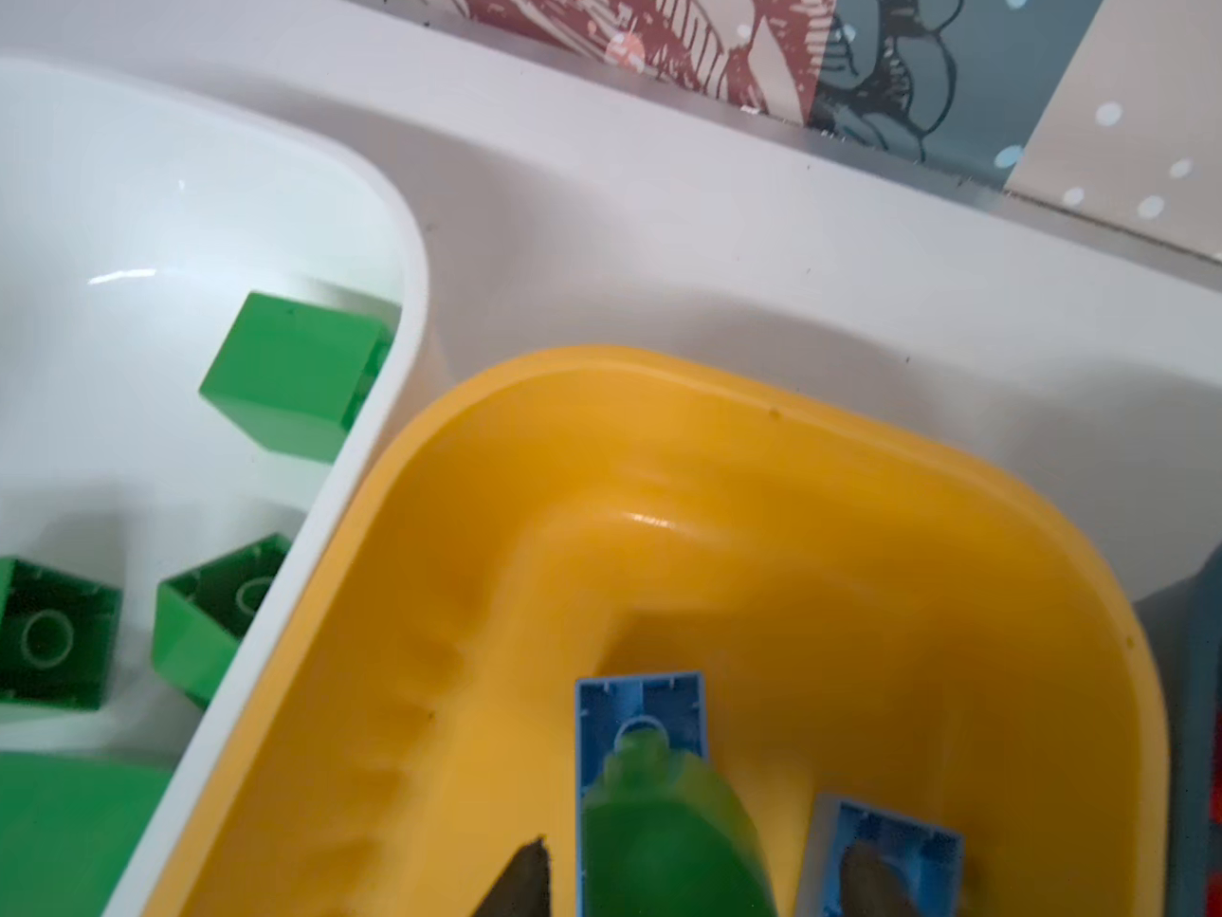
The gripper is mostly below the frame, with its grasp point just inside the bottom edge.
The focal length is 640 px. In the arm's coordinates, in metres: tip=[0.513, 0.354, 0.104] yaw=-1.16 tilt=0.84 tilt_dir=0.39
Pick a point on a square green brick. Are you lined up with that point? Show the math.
Square green brick: at (299, 360)
Spot straight below the gripper: (686, 832)
Gap right in the picture ≈ -0.103 m
Gap up in the picture ≈ 0.111 m
Picture right, in the arm's axes = (cos(yaw), sin(yaw)) = (cos(-1.16), sin(-1.16)) = (0.399, -0.917)
Picture up, in the arm's axes = (-sin(yaw), cos(yaw)) = (0.917, 0.399)
Move = gap right × picture right + gap up × picture up = -0.103 × (0.399, -0.917) + 0.111 × (0.917, 0.399) = (0.061, 0.139) m
Goal = tip + move = (0.513, 0.354) + (0.061, 0.139) = (0.574, 0.493) m
Length of the move = √(0.061² + 0.139²) = 0.152 m
Lined up (within 0.02 m)? 0.152 ≥ 0.02, so no
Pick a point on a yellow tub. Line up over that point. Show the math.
Yellow tub: at (621, 510)
Spot straight below the gripper: (686, 832)
Gap right in the picture ≈ -0.019 m
Gap up in the picture ≈ 0.080 m
Picture right, in the arm's axes = (cos(yaw), sin(yaw)) = (cos(-1.16), sin(-1.16)) = (0.399, -0.917)
Picture up, in the arm's axes = (-sin(yaw), cos(yaw)) = (0.917, 0.399)
Move = gap right × picture right + gap up × picture up = -0.019 × (0.399, -0.917) + 0.080 × (0.917, 0.399) = (0.066, 0.049) m
Goal = tip + move = (0.513, 0.354) + (0.066, 0.049) = (0.579, 0.403) m
Length of the move = √(0.066² + 0.049²) = 0.082 m
Already lined up (within 0.02 m)? 0.082 ≥ 0.02, so no
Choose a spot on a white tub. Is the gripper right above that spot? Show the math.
White tub: at (40, 222)
Spot straight below the gripper: (686, 832)
Gap right in the picture ≈ -0.191 m
Gap up in the picture ≈ 0.157 m
Picture right, in the arm's axes = (cos(yaw), sin(yaw)) = (cos(-1.16), sin(-1.16)) = (0.399, -0.917)
Picture up, in the arm's axes = (-sin(yaw), cos(yaw)) = (0.917, 0.399)
Move = gap right × picture right + gap up × picture up = -0.191 × (0.399, -0.917) + 0.157 × (0.917, 0.399) = (0.068, 0.238) m
Goal = tip + move = (0.513, 0.354) + (0.068, 0.238) = (0.581, 0.592) m
Length of the move = √(0.068² + 0.238²) = 0.248 m
Lined up (within 0.02 m)? 0.248 ≥ 0.02, so no
